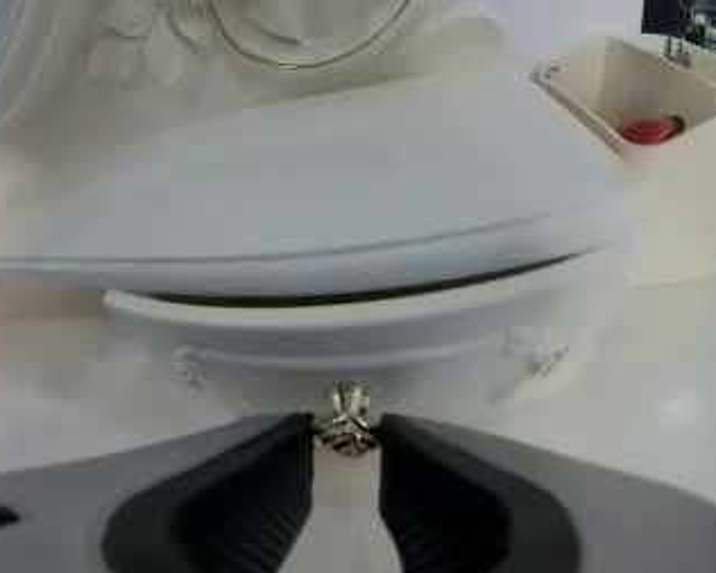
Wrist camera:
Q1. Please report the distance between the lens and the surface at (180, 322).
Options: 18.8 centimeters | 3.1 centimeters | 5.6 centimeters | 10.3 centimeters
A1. 10.3 centimeters

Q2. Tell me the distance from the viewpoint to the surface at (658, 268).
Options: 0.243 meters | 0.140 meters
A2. 0.140 meters

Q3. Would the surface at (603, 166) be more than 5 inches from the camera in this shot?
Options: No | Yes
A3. No

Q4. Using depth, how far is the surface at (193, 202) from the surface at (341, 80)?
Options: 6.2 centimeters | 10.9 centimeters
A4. 10.9 centimeters

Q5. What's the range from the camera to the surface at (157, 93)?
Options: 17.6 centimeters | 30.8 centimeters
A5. 17.6 centimeters

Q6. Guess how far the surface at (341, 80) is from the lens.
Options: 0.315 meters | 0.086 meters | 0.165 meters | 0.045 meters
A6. 0.165 meters

